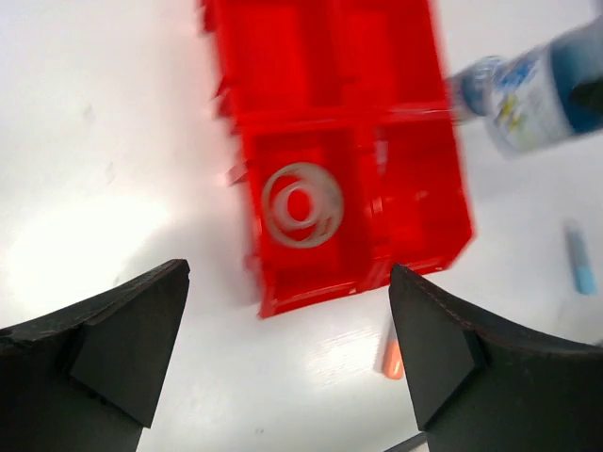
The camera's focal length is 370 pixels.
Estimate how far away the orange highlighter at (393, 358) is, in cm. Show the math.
True size ≈ 6.0 cm
Edge pixels: (393, 326), (393, 379)
Size in pixels = 379 − 326 = 53 px
Distance from the camera = focal length × true size ÷ size in pixels = 370 × 6.0 ÷ 53 = 41.9 cm
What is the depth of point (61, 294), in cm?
32.7
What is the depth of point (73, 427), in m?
0.079
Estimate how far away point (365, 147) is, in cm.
35.7
